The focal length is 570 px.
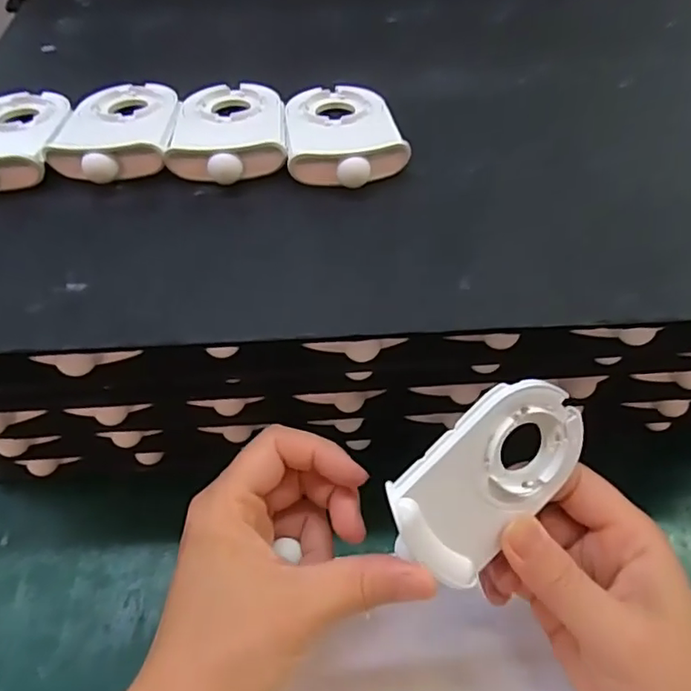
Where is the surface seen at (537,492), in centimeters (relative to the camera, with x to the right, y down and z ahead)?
(7.6, 5.9, 22.8)

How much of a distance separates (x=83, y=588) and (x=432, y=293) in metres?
0.235

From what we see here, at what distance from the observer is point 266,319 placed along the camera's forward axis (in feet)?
0.751

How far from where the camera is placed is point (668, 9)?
0.387 metres

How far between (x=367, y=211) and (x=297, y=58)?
0.149 m

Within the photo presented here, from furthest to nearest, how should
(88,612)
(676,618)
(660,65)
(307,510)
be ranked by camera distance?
(660,65), (88,612), (307,510), (676,618)

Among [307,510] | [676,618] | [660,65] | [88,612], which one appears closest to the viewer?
[676,618]

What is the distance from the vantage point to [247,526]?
8.73 inches

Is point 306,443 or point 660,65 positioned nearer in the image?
point 306,443

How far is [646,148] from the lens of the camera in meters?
0.297

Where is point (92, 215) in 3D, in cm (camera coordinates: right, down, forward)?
(-12.1, -6.2, 27.3)

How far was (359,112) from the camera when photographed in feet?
1.004

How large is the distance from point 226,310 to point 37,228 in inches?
4.34

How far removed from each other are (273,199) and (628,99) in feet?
0.688

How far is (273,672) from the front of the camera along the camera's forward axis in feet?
0.667

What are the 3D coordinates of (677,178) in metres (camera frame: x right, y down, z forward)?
(0.163, -0.082, 0.281)

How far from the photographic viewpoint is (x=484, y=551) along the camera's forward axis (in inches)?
8.89

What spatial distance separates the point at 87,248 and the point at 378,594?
7.62 inches

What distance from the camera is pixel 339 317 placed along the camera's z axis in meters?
0.231

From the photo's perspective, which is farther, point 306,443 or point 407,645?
point 407,645

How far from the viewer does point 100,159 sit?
27.3cm

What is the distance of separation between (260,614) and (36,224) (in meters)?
0.203
